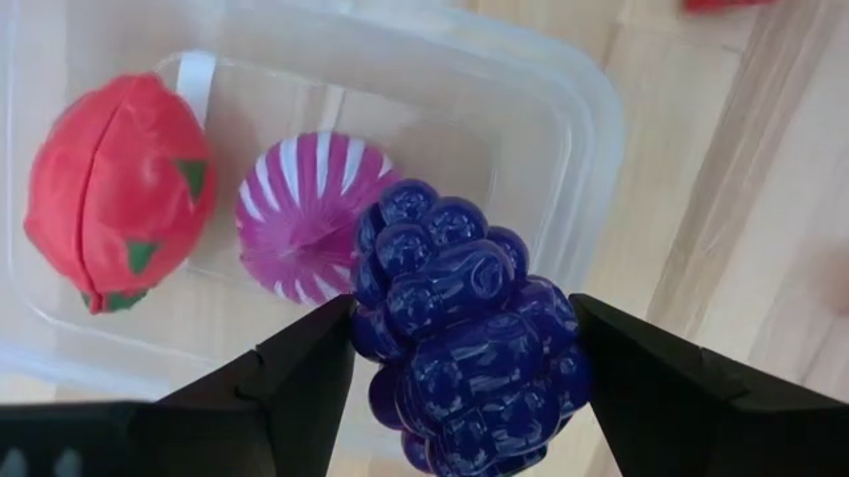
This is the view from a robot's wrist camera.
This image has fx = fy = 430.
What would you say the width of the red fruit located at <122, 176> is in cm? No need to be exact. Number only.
6
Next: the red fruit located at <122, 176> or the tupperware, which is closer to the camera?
red fruit
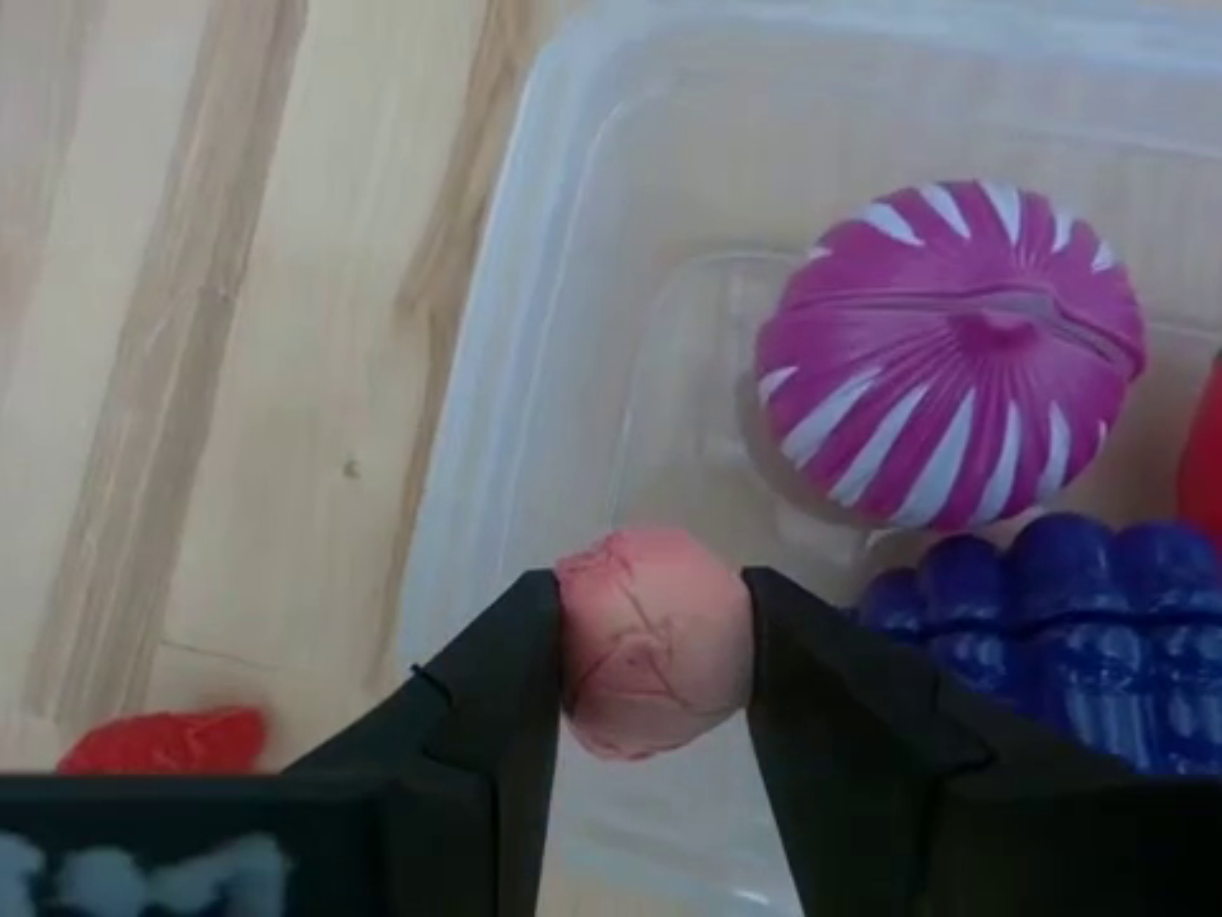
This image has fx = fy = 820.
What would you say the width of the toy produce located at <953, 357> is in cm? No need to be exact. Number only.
5
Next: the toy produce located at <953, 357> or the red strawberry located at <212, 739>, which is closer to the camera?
toy produce
